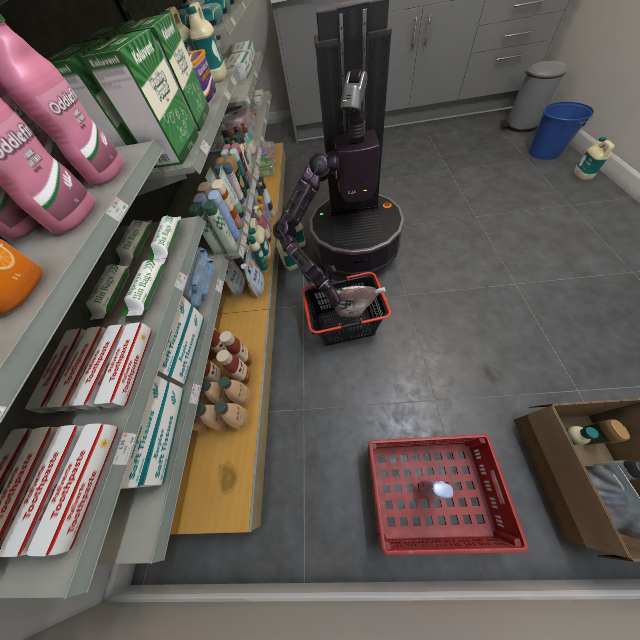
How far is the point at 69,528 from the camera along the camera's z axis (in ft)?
1.31

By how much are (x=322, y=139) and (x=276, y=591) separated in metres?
3.10

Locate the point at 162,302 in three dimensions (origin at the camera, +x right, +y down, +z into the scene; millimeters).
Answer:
(-411, -46, 663)

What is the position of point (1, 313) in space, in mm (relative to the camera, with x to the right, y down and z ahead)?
(-467, -10, 373)

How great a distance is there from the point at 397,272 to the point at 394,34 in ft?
6.23

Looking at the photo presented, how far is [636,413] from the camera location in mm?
824

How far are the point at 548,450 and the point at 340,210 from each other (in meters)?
1.36

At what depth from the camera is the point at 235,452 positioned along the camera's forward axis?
961 mm

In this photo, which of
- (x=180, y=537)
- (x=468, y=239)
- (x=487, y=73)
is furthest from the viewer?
(x=487, y=73)

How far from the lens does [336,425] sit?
3.564 feet

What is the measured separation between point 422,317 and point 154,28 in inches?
54.14

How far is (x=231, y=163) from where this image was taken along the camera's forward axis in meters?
1.08

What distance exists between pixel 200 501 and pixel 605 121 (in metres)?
3.15

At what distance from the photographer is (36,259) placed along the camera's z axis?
446mm

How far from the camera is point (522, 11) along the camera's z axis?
71.90 inches

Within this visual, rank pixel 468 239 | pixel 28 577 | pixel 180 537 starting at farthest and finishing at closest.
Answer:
pixel 468 239, pixel 180 537, pixel 28 577

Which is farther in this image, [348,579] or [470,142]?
[470,142]

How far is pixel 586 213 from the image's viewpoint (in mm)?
1556

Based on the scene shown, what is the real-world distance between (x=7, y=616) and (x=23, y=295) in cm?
80.3

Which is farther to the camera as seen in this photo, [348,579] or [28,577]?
[348,579]

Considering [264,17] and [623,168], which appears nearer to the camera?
[623,168]

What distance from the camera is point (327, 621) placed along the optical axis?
2.081 ft

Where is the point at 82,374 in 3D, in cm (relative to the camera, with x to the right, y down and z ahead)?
(-50.3, 11.5, 53.9)
